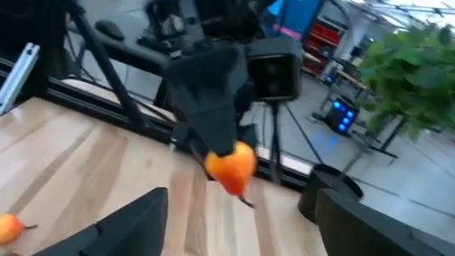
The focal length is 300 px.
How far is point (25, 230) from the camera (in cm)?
35.8
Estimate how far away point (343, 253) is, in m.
0.09
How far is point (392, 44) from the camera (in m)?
0.49
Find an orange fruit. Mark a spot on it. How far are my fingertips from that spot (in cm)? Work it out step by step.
Where the fingertips would meet: pixel (243, 200), depth ≈ 10.9 cm
Orange fruit: pixel (231, 168), depth ≈ 17.9 cm
Forward = object depth - fingertip depth = 17.9 - 10.9 = 7.0 cm
Right of the fingertips ≈ 0.0 cm
Down from the fingertips ≈ -0.8 cm
Distance = √(forward² + right² + down²) = √(7.0² + 0.0² + (-0.8)²) = 7.0 cm
